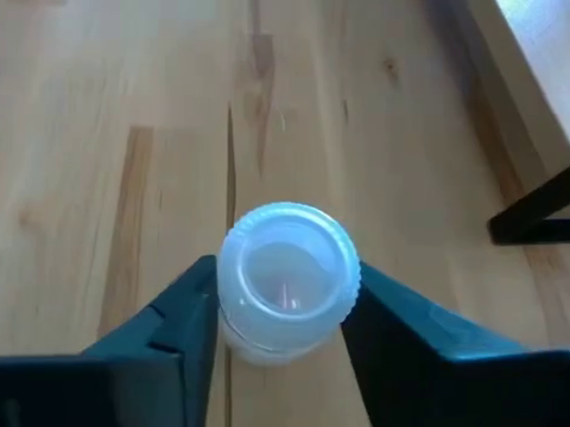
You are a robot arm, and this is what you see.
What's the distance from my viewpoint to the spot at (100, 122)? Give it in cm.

The depth is 16.4 cm.

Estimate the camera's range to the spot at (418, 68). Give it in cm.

20.5 cm from the camera.

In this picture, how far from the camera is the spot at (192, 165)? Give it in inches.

Somewhere near 6.3 in.

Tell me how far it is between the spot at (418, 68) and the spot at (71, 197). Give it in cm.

Close to 17.7 cm.

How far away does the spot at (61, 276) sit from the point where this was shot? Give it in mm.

The camera is 130 mm from the spot at (61, 276).

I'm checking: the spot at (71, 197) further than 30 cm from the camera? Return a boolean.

False

